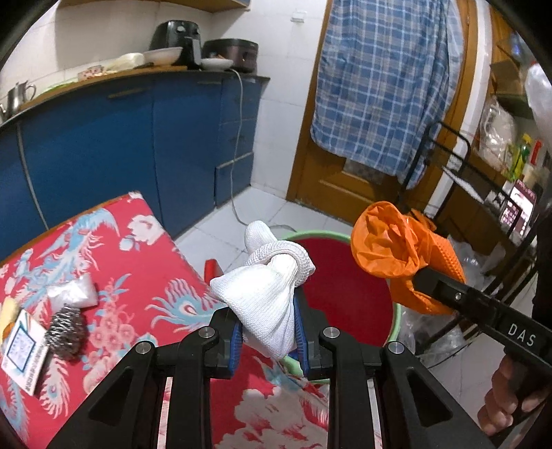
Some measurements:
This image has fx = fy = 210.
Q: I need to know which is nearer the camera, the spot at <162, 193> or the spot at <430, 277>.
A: the spot at <430, 277>
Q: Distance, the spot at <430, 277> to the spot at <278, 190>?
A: 1.391 meters
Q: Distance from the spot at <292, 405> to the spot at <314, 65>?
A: 1.330 meters
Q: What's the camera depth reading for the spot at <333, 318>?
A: 0.455 meters
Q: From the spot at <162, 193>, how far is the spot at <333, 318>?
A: 0.780 meters
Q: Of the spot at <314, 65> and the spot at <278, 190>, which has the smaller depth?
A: the spot at <314, 65>
